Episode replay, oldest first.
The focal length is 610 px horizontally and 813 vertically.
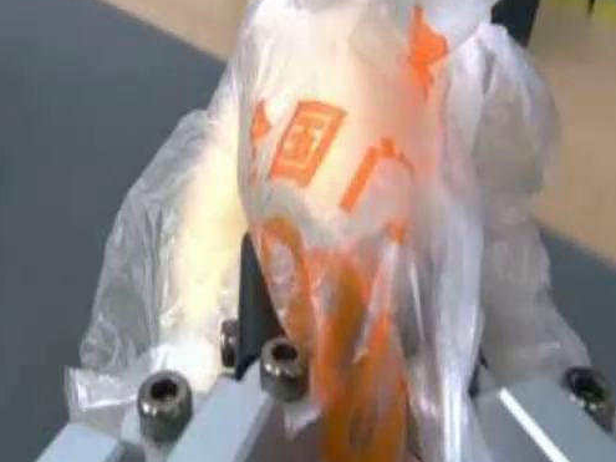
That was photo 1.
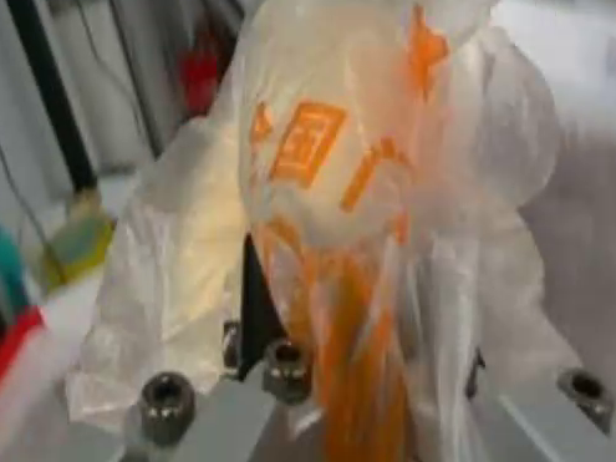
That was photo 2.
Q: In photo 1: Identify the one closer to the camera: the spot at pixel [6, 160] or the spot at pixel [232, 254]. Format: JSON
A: {"value": "spot at pixel [232, 254]"}
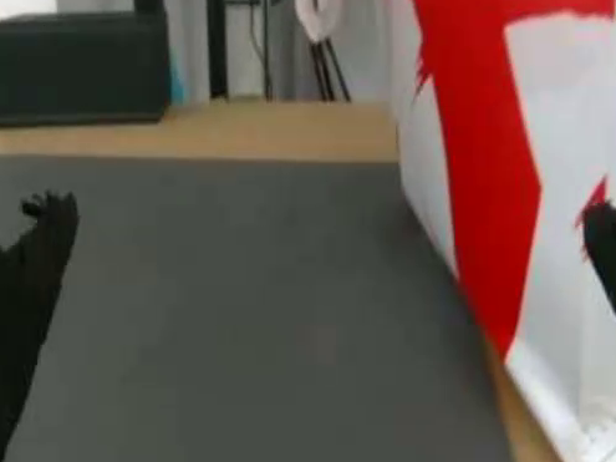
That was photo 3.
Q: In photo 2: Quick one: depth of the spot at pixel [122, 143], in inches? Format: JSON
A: {"value_in": 72.6}
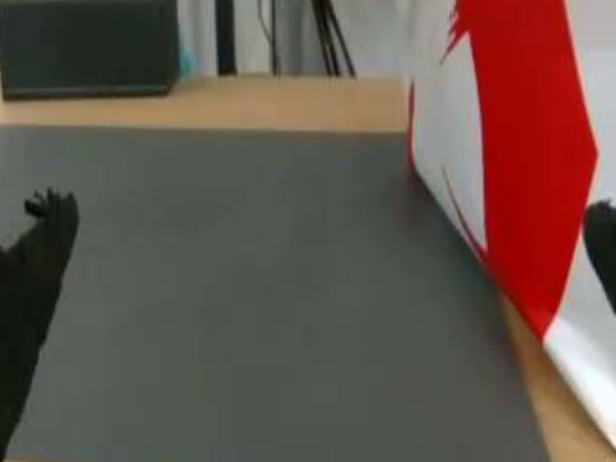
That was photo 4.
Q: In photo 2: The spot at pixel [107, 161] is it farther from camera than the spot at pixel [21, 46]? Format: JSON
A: {"value": true}
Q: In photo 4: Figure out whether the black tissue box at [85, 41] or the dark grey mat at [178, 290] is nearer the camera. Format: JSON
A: {"value": "dark grey mat"}
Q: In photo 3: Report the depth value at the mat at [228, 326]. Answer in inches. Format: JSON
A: {"value_in": 13.2}
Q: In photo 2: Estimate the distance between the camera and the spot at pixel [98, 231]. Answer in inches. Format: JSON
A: {"value_in": 45.0}
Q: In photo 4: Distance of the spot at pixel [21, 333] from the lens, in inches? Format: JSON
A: {"value_in": 4.1}
